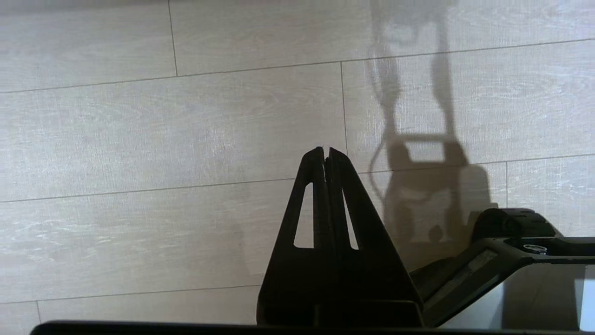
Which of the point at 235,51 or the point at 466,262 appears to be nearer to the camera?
the point at 466,262

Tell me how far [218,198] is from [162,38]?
0.296 metres

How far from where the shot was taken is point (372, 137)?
21.03 inches

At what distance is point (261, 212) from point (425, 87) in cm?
36.4

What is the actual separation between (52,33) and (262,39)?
0.369 metres

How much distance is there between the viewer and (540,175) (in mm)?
536

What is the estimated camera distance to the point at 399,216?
548 millimetres

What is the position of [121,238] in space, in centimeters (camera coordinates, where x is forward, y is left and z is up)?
(56.1, 33.3, -13.0)

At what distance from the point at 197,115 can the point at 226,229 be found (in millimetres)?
211

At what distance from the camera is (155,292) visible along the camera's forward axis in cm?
57.0

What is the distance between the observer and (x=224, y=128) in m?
0.536

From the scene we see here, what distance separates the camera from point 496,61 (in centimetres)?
51.5

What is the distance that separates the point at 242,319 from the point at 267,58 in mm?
484

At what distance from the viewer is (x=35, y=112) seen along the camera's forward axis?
54.0 centimetres

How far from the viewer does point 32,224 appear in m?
0.562

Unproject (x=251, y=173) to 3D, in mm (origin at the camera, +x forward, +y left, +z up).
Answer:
(544, 85, -8)

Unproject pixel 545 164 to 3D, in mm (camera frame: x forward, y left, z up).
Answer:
(533, -440, 7)

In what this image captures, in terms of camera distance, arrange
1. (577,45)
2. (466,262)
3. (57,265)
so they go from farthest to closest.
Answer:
(57,265) → (577,45) → (466,262)

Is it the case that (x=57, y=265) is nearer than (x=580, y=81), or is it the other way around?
(x=580, y=81)

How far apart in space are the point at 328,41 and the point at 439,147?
0.878 feet

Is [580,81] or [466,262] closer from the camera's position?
[466,262]

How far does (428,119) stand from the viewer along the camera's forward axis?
1.734 ft

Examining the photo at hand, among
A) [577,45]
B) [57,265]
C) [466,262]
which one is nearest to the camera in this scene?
[466,262]
